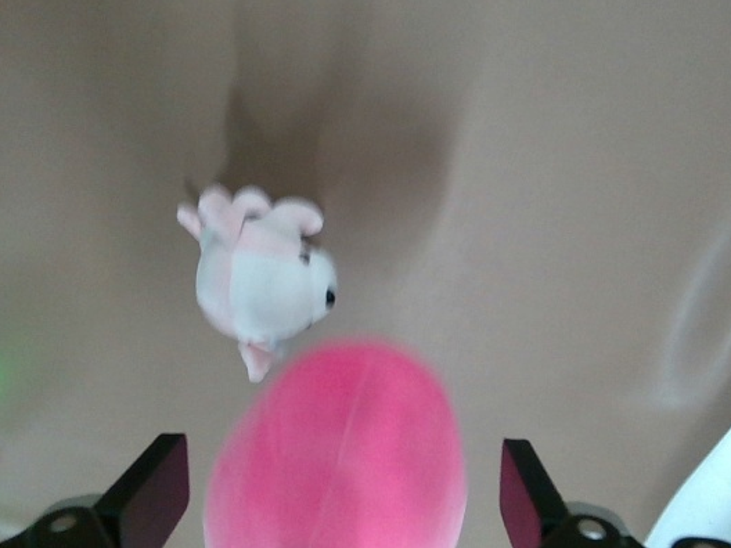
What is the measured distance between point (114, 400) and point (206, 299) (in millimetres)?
343

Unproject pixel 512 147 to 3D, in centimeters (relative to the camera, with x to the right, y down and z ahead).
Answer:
(13.7, -11.7, 49.1)

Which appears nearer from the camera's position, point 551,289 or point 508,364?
point 551,289

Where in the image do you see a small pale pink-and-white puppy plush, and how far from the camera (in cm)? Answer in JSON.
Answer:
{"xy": [262, 281], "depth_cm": 44.8}

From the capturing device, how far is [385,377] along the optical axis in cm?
26.6

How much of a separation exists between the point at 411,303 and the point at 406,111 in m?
0.207

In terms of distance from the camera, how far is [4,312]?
0.647 m

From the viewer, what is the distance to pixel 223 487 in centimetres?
23.6

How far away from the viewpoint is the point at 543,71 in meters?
0.456

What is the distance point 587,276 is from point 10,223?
618 mm

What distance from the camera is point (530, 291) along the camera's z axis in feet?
1.841

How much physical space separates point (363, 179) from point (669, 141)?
28.1 centimetres

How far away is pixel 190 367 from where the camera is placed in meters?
0.660

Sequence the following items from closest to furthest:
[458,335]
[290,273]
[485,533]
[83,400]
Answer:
1. [290,273]
2. [458,335]
3. [83,400]
4. [485,533]

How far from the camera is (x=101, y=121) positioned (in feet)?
1.709

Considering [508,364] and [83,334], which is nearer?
[508,364]

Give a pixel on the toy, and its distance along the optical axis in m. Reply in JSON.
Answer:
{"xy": [341, 486], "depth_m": 0.226}

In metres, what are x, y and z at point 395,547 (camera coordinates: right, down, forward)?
(0.012, 0.111, 0.217)

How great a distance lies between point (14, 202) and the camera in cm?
57.5
